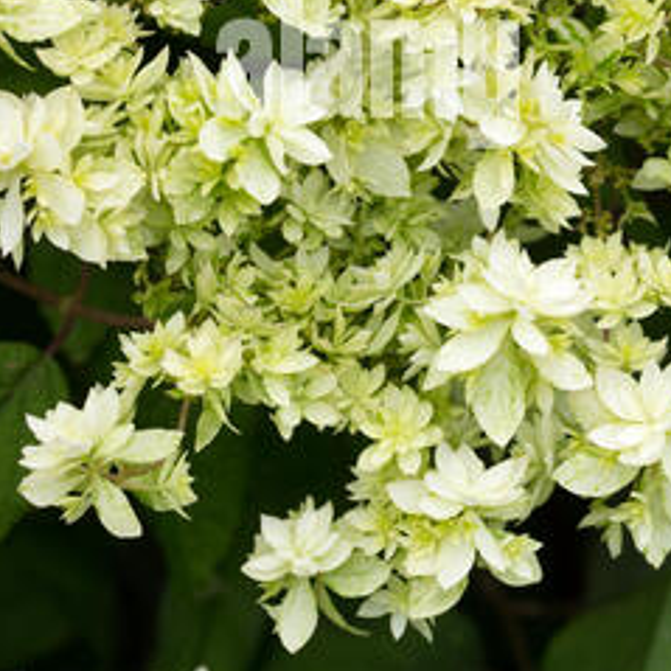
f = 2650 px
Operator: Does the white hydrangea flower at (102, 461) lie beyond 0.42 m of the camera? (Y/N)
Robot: Y
